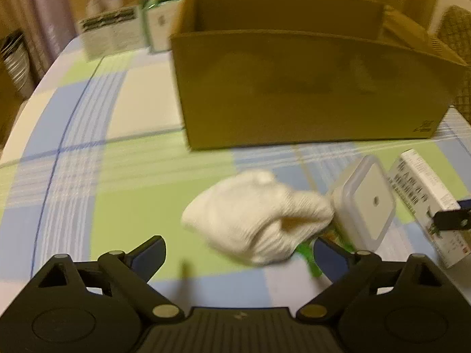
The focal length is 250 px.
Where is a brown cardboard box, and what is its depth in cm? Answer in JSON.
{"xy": [272, 63], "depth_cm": 18.3}
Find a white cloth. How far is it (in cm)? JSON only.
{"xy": [251, 217], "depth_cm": 15.6}
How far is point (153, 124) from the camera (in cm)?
28.5
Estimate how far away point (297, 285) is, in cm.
18.0
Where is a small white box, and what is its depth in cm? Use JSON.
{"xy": [415, 182], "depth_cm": 20.7}
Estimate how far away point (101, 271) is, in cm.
8.2
